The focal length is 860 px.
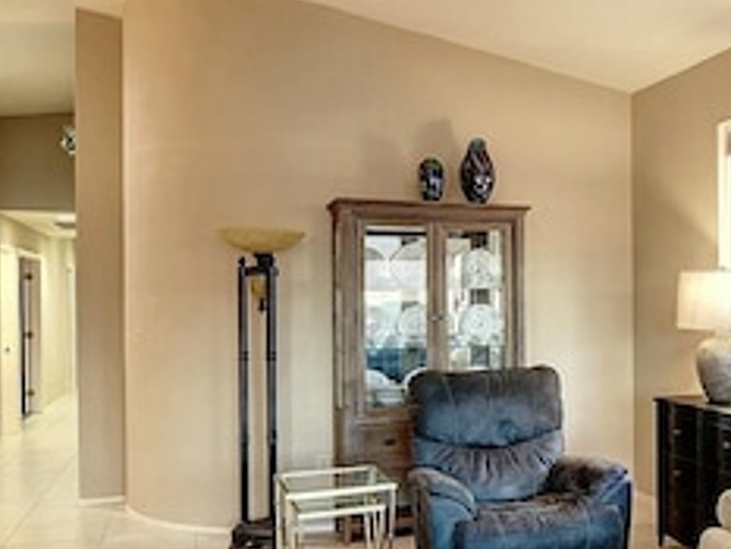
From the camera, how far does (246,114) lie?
546 cm

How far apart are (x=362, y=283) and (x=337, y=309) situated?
0.21 meters

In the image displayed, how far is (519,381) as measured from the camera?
4.28m

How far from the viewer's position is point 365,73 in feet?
18.1

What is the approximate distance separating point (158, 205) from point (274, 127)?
85cm

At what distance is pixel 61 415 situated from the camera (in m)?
12.0

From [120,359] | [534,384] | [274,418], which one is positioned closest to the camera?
[534,384]

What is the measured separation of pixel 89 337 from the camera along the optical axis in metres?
6.41

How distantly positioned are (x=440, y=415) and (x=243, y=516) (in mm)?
1733

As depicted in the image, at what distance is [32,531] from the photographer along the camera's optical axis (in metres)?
5.61

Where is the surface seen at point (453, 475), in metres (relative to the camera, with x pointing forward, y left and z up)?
(4.00, -0.43, -0.95)

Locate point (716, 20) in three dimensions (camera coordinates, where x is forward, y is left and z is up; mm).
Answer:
(4193, -1783, 1287)

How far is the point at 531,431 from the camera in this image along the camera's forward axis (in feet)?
13.7

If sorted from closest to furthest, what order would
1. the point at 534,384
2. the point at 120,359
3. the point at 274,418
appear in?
the point at 534,384 → the point at 274,418 → the point at 120,359

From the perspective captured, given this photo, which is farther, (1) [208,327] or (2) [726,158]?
(1) [208,327]

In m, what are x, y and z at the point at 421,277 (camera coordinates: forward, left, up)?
(5.23, -0.37, -0.03)

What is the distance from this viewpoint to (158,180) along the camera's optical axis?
5.63 meters

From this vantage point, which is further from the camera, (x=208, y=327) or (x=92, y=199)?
(x=92, y=199)

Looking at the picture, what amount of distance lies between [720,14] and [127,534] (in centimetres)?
441

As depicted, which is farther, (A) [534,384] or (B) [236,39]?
(B) [236,39]

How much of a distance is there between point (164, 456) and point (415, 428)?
2008mm

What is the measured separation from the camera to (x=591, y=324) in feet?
18.2

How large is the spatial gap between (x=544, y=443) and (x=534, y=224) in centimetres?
182
